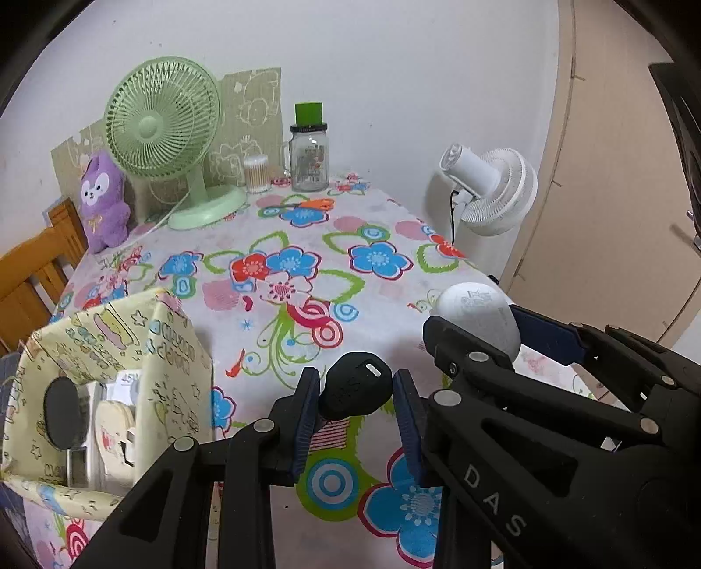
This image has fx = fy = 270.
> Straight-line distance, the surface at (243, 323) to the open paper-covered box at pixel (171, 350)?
0.12 m.
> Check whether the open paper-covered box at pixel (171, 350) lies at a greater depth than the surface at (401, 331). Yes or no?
No.
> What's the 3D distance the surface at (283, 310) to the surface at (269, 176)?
0.39 m.
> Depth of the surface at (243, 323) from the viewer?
0.26 m.
